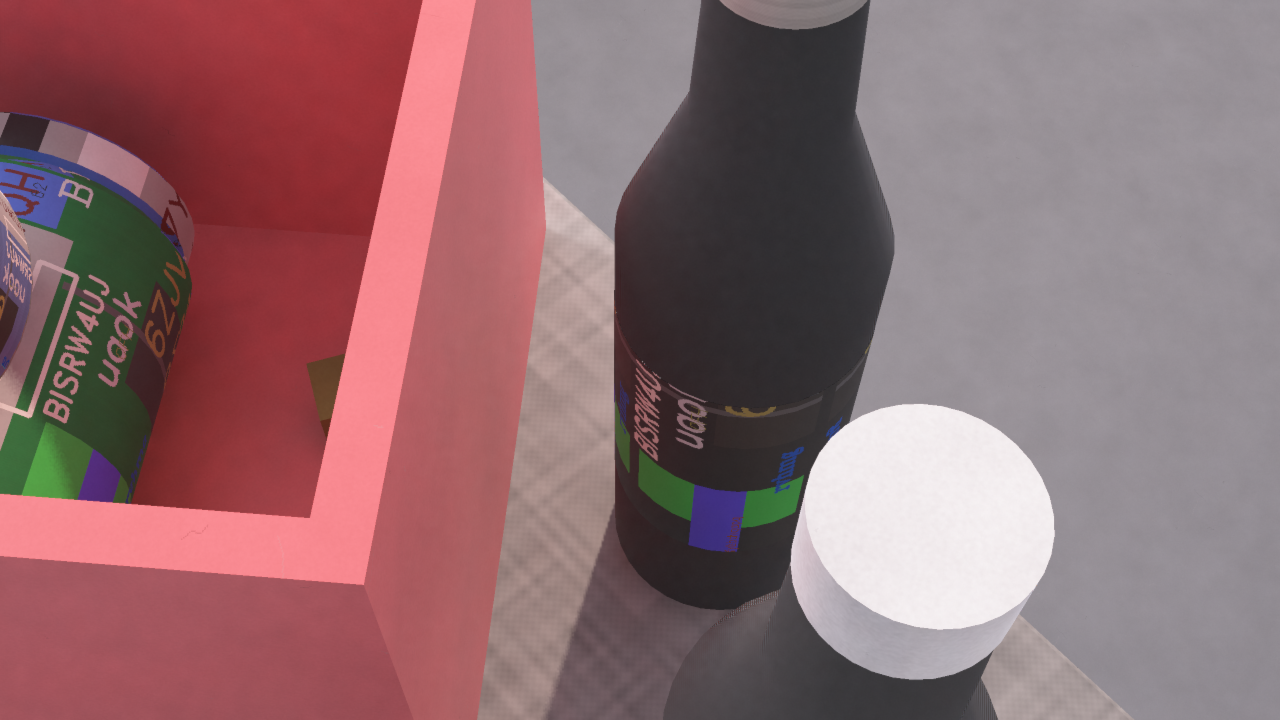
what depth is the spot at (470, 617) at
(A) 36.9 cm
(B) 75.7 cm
A

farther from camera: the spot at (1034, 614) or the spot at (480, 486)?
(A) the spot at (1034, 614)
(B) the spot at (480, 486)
A

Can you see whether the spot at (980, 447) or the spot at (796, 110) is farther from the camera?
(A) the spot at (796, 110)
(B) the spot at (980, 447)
A

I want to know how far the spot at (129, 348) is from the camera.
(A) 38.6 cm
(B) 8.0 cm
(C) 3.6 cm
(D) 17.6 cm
A

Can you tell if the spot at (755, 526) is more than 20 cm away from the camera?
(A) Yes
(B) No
A

